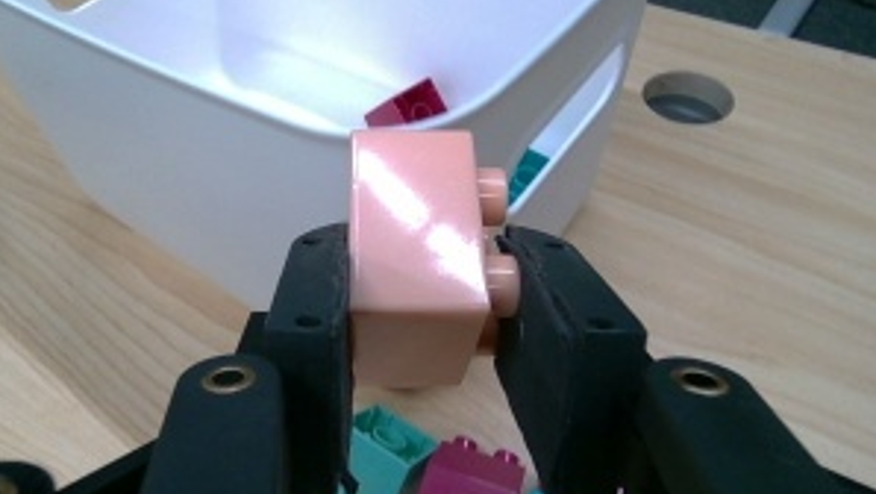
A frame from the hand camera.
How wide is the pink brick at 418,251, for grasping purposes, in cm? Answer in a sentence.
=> The estimated width of the pink brick at 418,251 is 2.5 centimeters.
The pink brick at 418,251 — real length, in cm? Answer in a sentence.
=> The longest visible dimension of the pink brick at 418,251 is 4.0 centimeters.
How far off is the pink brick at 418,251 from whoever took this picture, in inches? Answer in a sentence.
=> The estimated depth of the pink brick at 418,251 from the camera is 3.7 inches.
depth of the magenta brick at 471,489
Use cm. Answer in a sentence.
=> The camera is separated from the magenta brick at 471,489 by 21.1 centimeters.
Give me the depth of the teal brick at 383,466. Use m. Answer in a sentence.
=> Measured from the camera, the teal brick at 383,466 is 0.221 meters away.
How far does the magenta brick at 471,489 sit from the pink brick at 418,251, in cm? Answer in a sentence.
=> The distance of the pink brick at 418,251 from the magenta brick at 471,489 is about 14.3 centimeters.
